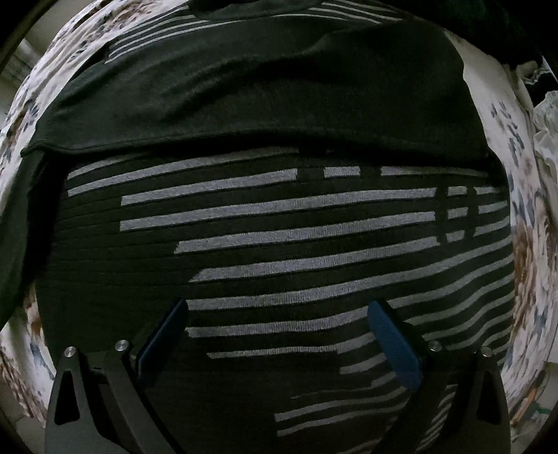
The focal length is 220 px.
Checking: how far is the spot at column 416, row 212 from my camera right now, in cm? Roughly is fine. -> around 12 cm
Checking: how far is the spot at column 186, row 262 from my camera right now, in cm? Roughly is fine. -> around 12 cm
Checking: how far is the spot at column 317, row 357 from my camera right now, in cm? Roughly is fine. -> around 11 cm
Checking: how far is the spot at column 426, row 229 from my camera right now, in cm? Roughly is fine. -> around 12 cm
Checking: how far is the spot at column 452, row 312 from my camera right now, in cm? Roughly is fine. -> around 12 cm
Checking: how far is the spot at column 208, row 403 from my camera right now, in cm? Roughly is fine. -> around 11 cm
